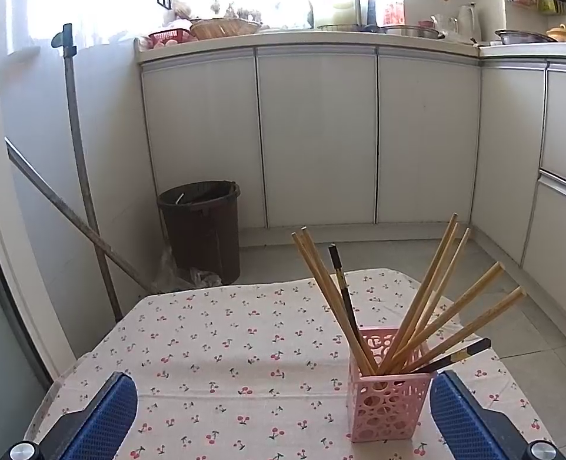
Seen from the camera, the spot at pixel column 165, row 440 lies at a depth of 332 millimeters.
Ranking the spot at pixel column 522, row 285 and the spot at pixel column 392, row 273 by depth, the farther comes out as the spot at pixel column 522, row 285.
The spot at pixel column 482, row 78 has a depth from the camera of 1102 millimeters.
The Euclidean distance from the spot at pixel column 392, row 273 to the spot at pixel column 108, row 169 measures 776 millimeters.
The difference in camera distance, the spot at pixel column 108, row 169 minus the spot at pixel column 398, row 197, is -377 millimeters.
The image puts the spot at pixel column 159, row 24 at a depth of 1282 millimeters.
